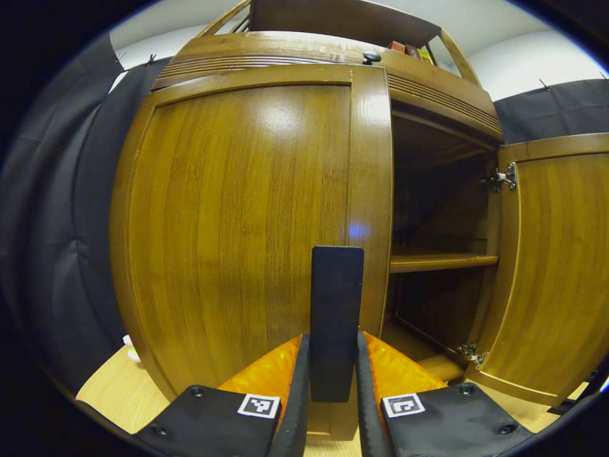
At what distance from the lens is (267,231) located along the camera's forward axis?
0.161 metres

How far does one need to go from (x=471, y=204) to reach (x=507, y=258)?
0.480ft

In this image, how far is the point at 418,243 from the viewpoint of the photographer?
20.64 inches

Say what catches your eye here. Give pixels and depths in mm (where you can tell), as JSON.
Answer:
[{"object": "small dark knob", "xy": [371, 57]}, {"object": "shelf", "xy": [440, 262], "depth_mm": 266}, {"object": "shoe cabinet", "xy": [331, 45]}]

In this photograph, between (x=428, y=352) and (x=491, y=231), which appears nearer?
(x=491, y=231)

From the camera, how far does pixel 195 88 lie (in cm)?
17.0

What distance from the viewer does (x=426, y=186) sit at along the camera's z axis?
19.65 inches

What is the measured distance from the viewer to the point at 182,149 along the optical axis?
0.564 feet

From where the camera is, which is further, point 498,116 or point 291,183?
point 498,116

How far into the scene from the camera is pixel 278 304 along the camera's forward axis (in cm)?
15.9

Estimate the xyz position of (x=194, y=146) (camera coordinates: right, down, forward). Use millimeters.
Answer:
(-98, -80, 171)

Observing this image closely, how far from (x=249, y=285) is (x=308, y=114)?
0.509 feet

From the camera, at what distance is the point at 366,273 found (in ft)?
0.483

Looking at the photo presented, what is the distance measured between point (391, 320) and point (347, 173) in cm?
65.9

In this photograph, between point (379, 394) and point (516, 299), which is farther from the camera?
point (516, 299)

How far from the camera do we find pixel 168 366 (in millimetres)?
172

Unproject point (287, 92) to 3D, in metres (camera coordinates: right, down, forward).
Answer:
(-0.018, -0.131, 0.162)

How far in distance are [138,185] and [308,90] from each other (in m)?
0.185
